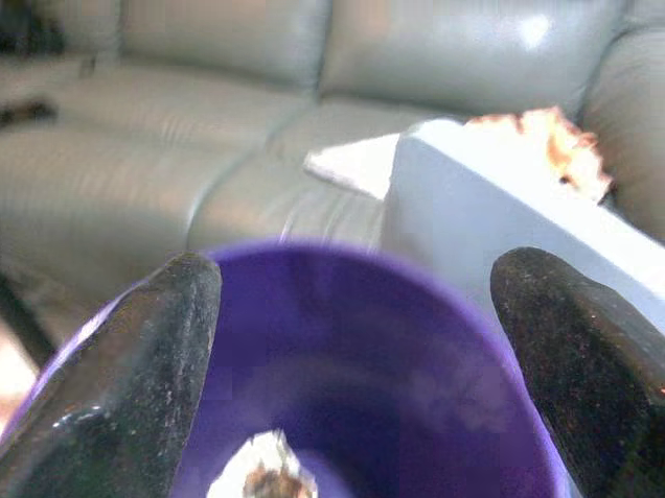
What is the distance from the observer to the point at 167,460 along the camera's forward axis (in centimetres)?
7.1

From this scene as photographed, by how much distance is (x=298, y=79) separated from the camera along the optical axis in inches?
35.56

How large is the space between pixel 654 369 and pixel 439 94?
848mm

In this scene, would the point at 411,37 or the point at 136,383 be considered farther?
the point at 411,37

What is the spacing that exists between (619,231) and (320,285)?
202 millimetres

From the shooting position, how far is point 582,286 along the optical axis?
75mm

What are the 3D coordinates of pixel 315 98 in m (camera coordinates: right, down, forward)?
(-0.037, -0.315, 0.881)

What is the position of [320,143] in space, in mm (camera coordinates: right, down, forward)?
(-22, -182, 728)

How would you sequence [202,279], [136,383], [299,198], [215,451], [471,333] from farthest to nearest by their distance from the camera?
[299,198] > [215,451] > [471,333] > [202,279] > [136,383]

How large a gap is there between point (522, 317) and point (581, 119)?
87.1 centimetres

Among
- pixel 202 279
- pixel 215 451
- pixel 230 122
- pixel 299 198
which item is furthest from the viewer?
pixel 230 122

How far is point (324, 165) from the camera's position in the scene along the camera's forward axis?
68.1 centimetres

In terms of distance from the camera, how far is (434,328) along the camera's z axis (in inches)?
11.65

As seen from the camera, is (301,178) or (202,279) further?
(301,178)

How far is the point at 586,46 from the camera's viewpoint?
0.786 metres

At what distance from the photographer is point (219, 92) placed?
846 millimetres

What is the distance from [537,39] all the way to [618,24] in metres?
0.157

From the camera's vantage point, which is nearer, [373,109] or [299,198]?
[299,198]

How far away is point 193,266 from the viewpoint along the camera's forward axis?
0.292 ft

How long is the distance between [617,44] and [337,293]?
826mm

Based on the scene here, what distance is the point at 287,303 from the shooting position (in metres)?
0.341

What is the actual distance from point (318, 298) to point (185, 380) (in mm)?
262

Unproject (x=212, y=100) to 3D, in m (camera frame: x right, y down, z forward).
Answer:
(-0.233, -0.288, 0.815)
